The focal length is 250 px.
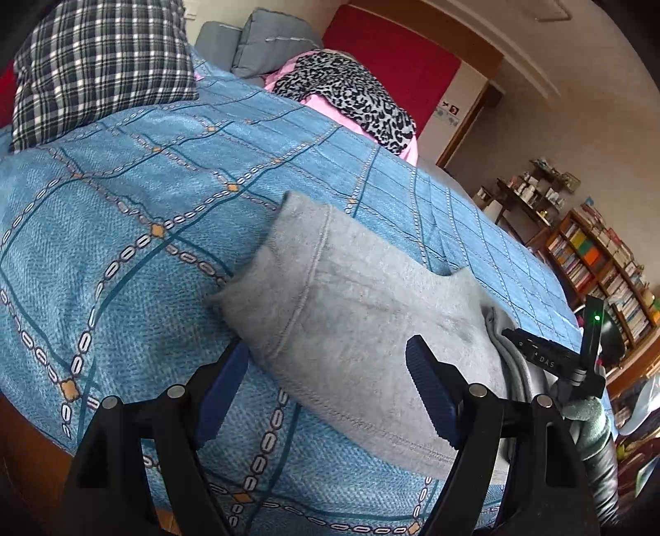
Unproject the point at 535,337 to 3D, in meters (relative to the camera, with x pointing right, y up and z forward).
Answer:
(0.279, -0.089, 0.247)

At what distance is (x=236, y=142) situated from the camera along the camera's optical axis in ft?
1.105

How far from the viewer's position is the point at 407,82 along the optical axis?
103.59 inches

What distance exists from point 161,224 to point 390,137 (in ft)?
3.505

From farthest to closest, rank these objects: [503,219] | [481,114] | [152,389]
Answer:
[481,114] > [503,219] > [152,389]

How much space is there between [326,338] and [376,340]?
0.120 feet

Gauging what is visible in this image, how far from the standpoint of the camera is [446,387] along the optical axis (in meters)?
0.073

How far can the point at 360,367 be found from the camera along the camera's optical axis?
0.485 feet

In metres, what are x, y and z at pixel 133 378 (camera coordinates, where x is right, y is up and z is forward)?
(-0.101, -0.056, 0.094)

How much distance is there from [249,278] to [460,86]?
4.306 meters

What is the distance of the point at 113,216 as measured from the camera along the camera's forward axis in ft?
0.437

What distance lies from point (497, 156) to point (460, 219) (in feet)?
13.729

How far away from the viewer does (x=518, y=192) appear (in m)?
2.535

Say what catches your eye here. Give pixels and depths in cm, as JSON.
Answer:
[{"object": "pants", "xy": [363, 330], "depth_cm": 16.4}, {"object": "blue checked bedspread", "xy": [135, 198], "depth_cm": 16.2}]

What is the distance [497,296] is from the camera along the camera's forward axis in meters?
0.417

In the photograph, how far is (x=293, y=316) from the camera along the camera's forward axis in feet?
0.488

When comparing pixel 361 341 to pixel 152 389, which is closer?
pixel 152 389

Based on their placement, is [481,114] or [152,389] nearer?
[152,389]
